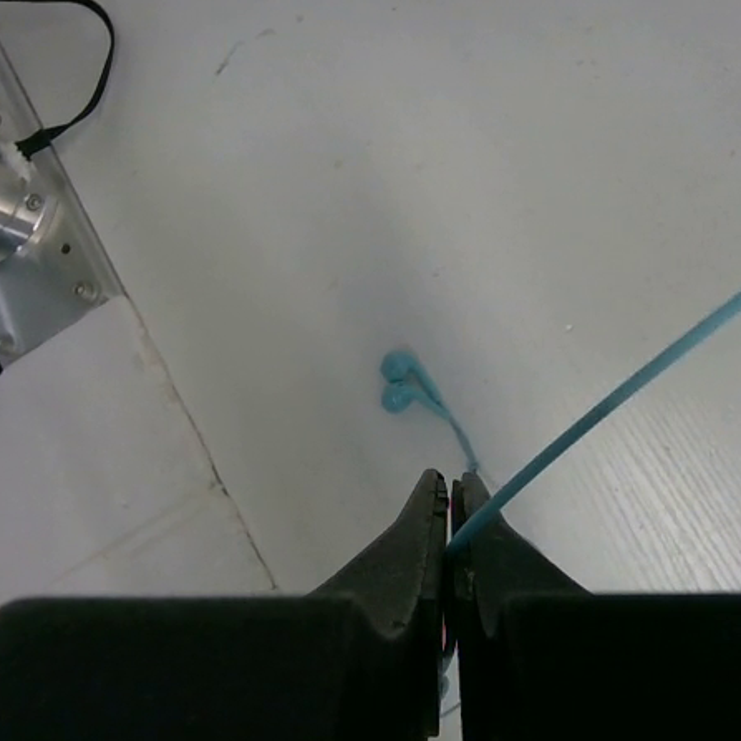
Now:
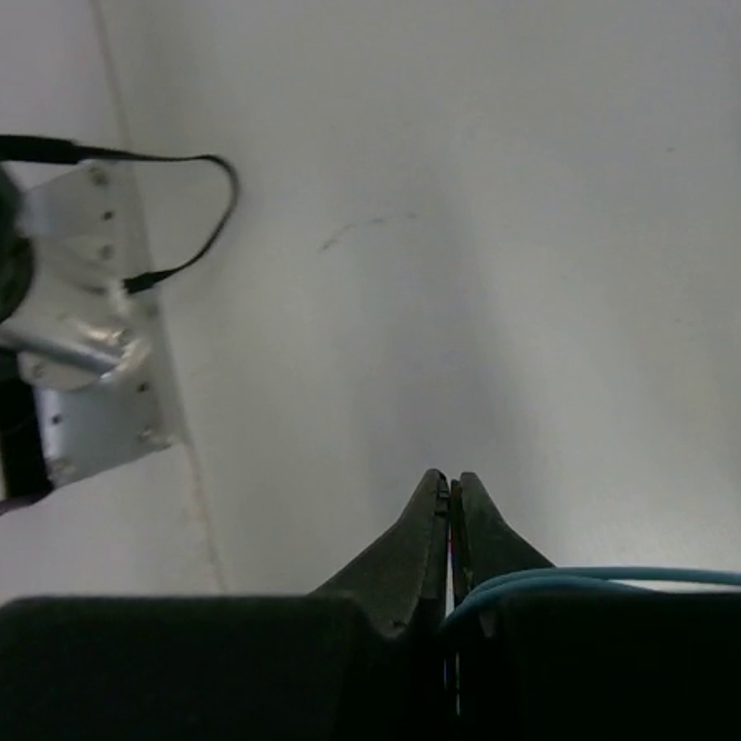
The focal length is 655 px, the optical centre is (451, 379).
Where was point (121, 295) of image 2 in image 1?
[19, 158]
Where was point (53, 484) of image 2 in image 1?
[2, 364]
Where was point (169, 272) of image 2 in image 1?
[64, 127]
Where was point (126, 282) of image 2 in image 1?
[21, 145]
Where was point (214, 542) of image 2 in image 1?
[175, 381]
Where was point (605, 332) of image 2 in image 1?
[510, 88]
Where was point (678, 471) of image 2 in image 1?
[604, 203]
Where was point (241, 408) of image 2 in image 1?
[170, 247]
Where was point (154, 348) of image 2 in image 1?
[67, 207]
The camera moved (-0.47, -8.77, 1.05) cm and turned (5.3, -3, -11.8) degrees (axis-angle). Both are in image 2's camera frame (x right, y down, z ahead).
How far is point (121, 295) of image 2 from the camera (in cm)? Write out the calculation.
In image 1: (19, 158)
Lens distortion: small
Corrected for the turn = (19, 158) rotated by (-5.3, 3, 11.8) degrees = (123, 154)
Shift in y = 154 − 295 = -141 px
Pixels from centre = 154 − 379 = -225 px
Depth = (focal length × move down − pixels from centre × move ahead) / shift = (655 × (-8.77) − (-225) × 1.05) / (-141) = (-5744.35 − (-236.25)) / (-141) = -5508.1 / (-141) = 39.1 cm
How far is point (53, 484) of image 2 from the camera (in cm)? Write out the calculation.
In image 1: (2, 364)
Lens distortion: small
Corrected for the turn = (2, 364) rotated by (-5.3, 3, 11.8) degrees = (58, 339)
Shift in y = 339 − 484 = -145 px
Pixels from centre = 339 − 379 = -40 px
Depth = (focal length × move down − pixels from centre × move ahead) / shift = (655 × (-8.77) − (-40) × 1.05) / (-145) = (-5744.35 − (-42)) / (-145) = -5702.35 / (-145) = 39.3 cm
